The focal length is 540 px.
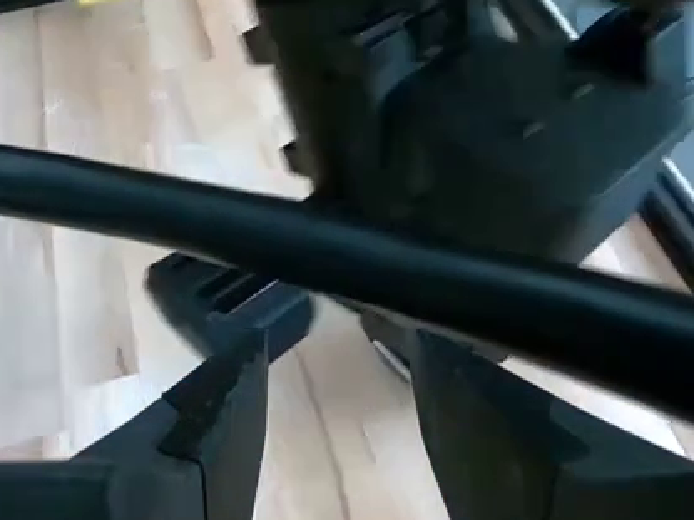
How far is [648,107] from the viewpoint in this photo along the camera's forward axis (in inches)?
5.21

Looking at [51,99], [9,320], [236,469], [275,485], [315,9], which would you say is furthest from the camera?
[51,99]

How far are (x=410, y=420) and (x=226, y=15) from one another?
1.116ft

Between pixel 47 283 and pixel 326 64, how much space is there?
25.8cm

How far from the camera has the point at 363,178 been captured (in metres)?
0.147

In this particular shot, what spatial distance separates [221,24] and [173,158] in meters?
0.135

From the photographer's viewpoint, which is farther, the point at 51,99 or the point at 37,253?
the point at 51,99

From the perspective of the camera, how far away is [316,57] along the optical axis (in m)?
0.139

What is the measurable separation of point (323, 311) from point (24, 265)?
190 millimetres

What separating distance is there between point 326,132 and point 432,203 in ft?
0.117

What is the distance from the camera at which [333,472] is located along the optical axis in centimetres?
27.6

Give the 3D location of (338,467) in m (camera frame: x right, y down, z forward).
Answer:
(-0.005, 0.106, 0.277)

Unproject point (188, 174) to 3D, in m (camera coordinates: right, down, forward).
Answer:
(-0.107, -0.058, 0.355)

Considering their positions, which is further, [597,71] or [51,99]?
[51,99]

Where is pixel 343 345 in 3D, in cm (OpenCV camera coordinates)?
(-0.3, 4.8, 30.7)

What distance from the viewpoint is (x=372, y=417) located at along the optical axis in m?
0.290

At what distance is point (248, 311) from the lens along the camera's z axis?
0.146 m

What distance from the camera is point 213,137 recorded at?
0.371 metres

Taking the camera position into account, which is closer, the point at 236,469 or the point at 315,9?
the point at 236,469

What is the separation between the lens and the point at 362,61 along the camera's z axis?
0.449 feet

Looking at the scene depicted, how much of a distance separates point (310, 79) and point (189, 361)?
204mm

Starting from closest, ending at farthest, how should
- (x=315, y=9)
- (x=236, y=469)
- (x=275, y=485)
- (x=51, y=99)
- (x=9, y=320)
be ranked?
(x=236, y=469) → (x=315, y=9) → (x=275, y=485) → (x=9, y=320) → (x=51, y=99)

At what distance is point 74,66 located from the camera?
39.8 centimetres
